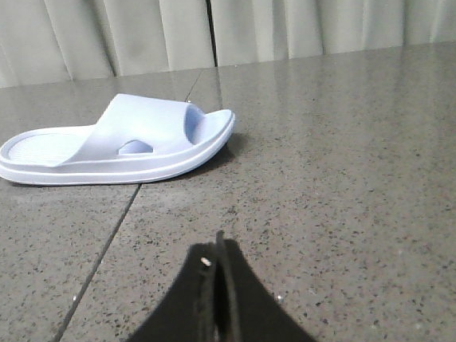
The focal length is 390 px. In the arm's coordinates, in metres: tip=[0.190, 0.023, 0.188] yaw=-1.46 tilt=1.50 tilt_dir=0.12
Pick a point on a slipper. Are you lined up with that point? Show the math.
Slipper: at (144, 139)
Going straight down, the gripper lands: below the image
Error right in the image ≈ -0.068 m
Error up in the image ≈ 0.234 m
Image right, in the arm's axes = (cos(yaw), sin(yaw)) = (cos(-1.46), sin(-1.46)) = (0.111, -0.994)
Image up, in the arm's axes = (-sin(yaw), cos(yaw)) = (0.994, 0.111)
Move = error right * image right + error up * image up = -0.068 * (0.111, -0.994) + 0.234 * (0.994, 0.111) = (0.225, 0.094) m
Goal = tip + move = (0.190, 0.023) + (0.225, 0.094) = (0.415, 0.117) m
Length of the move = sqrt(0.225^2 + 0.094^2) = 0.244 m
Lined up (within 0.02 m)? 0.244 >= 0.02, so no
